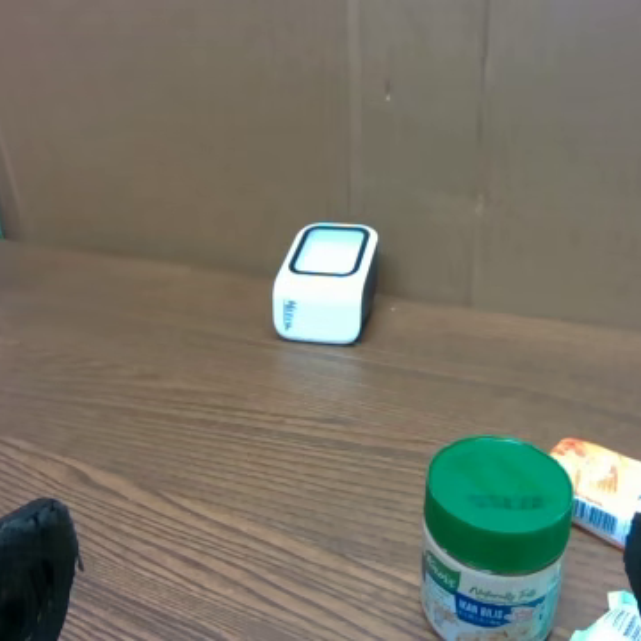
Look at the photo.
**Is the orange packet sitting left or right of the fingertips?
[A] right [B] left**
[A] right

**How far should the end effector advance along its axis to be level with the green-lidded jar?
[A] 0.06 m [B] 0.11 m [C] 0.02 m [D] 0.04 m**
[B] 0.11 m

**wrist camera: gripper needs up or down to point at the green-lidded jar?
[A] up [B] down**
[B] down

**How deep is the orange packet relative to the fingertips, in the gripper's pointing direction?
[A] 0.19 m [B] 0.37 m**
[A] 0.19 m

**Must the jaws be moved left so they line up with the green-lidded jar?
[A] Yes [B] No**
[B] No

